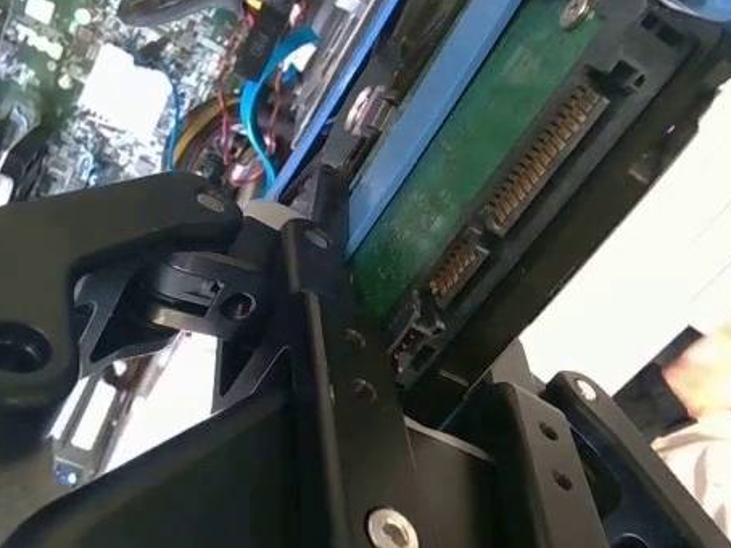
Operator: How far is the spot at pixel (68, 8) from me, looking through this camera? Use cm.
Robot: 34.7 centimetres
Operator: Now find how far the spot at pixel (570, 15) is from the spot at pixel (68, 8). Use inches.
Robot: 13.3 inches
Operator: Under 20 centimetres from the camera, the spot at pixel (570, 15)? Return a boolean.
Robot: True
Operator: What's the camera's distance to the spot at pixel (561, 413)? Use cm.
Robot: 10.8 centimetres
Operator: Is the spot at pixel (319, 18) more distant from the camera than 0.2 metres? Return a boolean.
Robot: True
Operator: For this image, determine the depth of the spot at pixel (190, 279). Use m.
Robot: 0.104 metres
